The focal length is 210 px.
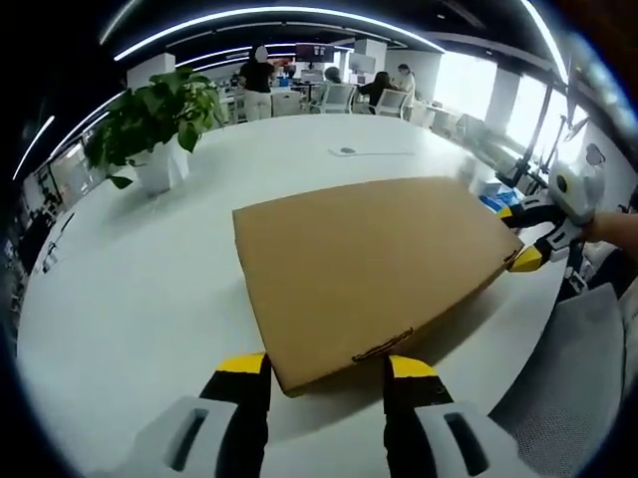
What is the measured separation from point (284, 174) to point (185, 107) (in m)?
0.291

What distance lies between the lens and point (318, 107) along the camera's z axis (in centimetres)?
208.2

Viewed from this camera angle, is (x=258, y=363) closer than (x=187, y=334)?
Yes

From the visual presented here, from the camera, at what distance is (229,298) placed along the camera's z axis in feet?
0.718

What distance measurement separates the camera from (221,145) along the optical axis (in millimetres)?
555

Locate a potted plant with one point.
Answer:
[155,119]

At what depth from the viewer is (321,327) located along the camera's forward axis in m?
0.110

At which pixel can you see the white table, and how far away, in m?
[151,289], 0.212 m

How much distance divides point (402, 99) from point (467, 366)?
10.503ft

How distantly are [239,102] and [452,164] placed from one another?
270.4 centimetres

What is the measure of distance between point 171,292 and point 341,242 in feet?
0.750

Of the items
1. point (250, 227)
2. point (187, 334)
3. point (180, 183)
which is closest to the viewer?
point (250, 227)

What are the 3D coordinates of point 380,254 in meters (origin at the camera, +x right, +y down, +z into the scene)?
(0.037, -0.004, 0.146)

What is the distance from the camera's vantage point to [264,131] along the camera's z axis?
25.15 inches

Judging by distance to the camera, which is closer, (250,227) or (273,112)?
(250,227)

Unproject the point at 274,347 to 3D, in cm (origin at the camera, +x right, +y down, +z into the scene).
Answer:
(-2.8, 4.5, 10.0)

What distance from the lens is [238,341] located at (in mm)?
189

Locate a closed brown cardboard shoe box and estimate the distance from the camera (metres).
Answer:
[369,269], 0.137 metres

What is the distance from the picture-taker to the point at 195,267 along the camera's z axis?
0.797ft

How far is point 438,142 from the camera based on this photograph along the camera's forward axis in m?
0.730
